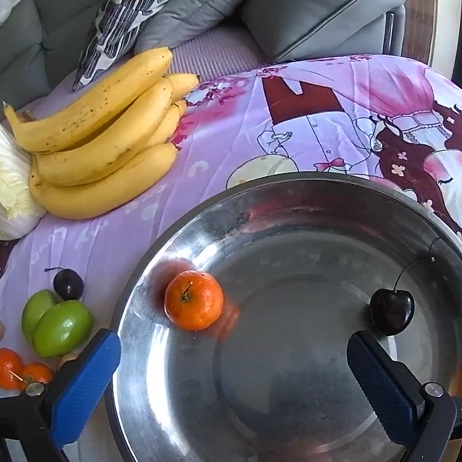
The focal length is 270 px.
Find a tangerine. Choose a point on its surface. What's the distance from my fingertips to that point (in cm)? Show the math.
Where the fingertips would meet: pixel (234, 326), depth ~ 12.9 cm
Tangerine: pixel (193, 295), depth ~ 15.9 cm
Forward = object depth - fingertip depth = 15.9 - 12.9 = 3.0 cm
Right of the fingertips ~ -2.4 cm
Down from the fingertips ~ -1.0 cm
Total distance = sqrt(forward**2 + right**2 + down**2) = sqrt(3.0**2 + (-2.4)**2 + (-1.0)**2) = 4.0 cm
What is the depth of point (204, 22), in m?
0.384
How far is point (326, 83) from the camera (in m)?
0.275
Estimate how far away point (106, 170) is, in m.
0.228
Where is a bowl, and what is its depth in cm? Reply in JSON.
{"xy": [247, 416], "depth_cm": 14.2}
